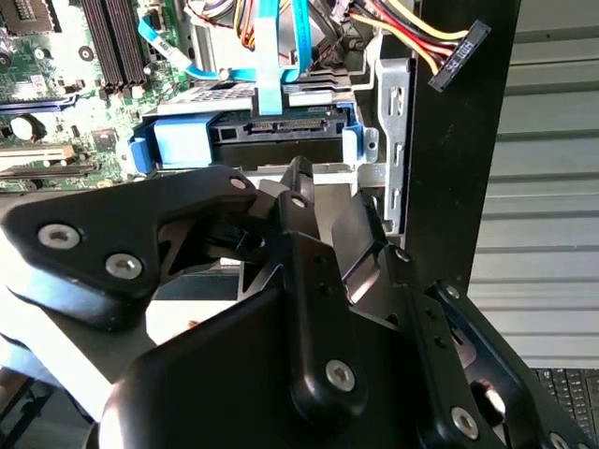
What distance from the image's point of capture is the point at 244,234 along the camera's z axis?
0.11m

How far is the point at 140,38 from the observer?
0.942ft

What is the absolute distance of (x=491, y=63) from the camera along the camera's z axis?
0.14 m

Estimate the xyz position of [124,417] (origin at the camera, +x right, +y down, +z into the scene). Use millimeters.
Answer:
(-24, 27, 51)

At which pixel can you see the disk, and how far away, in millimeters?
(188, 140), 181 millimeters

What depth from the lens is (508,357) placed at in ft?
0.32

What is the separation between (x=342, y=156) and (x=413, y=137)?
0.04 m

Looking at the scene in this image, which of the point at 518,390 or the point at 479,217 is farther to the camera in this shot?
the point at 479,217

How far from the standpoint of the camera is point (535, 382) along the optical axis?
9.3 centimetres

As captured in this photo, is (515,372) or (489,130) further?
(489,130)

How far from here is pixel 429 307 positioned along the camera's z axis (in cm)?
9.8

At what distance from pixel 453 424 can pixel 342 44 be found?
229 mm

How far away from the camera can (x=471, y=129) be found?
0.15 meters

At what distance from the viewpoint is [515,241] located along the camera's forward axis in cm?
37.5

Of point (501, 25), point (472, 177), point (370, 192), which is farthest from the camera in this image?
point (370, 192)

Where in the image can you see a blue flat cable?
(269,56)

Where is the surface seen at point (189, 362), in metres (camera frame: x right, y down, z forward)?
(-0.018, 0.023, 0.061)

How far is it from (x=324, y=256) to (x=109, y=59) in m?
0.29

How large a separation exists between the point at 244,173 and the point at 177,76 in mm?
160
